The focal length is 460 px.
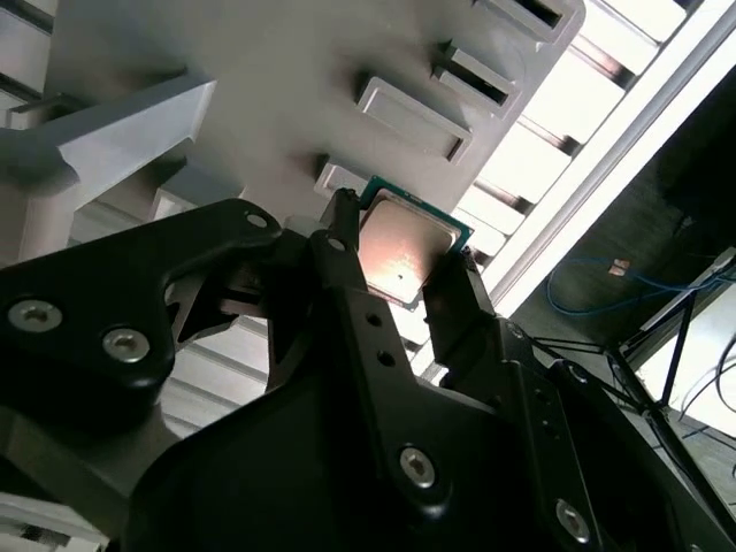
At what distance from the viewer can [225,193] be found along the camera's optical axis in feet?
0.790

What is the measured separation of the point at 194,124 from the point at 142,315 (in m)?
0.190

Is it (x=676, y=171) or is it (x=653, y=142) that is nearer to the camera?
(x=653, y=142)

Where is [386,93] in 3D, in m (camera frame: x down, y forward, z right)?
(-0.085, 0.215, 0.009)

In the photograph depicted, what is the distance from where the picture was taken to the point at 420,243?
0.483ft

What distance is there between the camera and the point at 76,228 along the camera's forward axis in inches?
10.87

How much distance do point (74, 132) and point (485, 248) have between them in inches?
8.49

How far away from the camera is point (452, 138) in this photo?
8.92 inches

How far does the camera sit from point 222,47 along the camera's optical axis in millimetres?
217

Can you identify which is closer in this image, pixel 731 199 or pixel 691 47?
pixel 691 47

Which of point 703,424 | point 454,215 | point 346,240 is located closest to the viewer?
point 346,240

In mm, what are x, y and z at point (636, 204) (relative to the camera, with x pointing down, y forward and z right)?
(-177, 1156, 690)

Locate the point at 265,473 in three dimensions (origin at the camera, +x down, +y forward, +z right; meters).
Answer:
(0.027, 0.060, -0.014)

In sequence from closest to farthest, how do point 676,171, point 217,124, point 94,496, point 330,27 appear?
point 94,496 → point 330,27 → point 217,124 → point 676,171

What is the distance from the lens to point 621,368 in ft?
3.819

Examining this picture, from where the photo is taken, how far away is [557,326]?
1367 millimetres

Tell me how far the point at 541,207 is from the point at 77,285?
0.799 feet

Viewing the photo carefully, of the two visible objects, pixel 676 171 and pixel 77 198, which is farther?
pixel 676 171

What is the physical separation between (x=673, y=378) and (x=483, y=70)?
1099 millimetres

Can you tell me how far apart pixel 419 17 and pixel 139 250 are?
0.182 m

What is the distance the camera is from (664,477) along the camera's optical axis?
0.290 ft

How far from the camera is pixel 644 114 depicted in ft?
0.769

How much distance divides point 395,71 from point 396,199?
110mm
